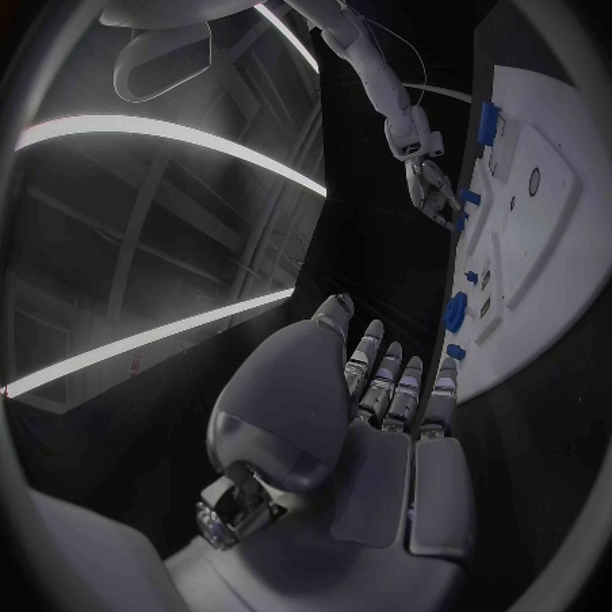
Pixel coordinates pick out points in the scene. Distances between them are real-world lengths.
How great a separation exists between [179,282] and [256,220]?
1289 millimetres

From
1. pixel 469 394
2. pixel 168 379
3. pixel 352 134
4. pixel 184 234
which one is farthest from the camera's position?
pixel 184 234

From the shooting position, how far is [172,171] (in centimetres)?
149.2

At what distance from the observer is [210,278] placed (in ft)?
7.517

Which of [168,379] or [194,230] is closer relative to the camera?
[168,379]

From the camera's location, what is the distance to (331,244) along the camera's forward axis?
166.4 centimetres

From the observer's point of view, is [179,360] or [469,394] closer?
[469,394]

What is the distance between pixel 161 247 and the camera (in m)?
1.672

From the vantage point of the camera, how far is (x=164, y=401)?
2.081 ft

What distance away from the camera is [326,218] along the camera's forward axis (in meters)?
1.755

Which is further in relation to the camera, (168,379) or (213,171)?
(213,171)

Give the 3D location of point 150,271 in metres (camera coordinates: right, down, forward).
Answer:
(-1.769, -0.312, 1.648)

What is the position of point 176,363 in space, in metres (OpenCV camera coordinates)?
(-0.687, 0.242, 0.818)

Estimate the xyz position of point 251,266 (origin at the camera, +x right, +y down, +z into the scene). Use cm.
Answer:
(-79.4, -46.4, 256.5)

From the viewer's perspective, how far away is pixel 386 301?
4.148 feet

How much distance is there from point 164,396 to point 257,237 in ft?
6.927

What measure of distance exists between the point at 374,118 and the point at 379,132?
91 millimetres

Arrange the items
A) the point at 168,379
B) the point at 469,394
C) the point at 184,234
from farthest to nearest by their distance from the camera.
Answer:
the point at 184,234
the point at 168,379
the point at 469,394

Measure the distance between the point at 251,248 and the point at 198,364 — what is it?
181.2 centimetres

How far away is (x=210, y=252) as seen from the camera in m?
2.177

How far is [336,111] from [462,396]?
168.5 centimetres

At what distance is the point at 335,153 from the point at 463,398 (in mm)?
1744

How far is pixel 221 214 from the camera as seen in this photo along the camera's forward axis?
6.977 feet
